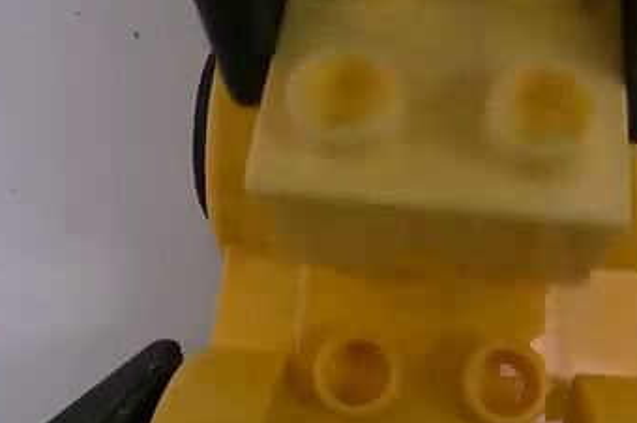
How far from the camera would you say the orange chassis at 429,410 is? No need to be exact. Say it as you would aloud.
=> eight centimetres
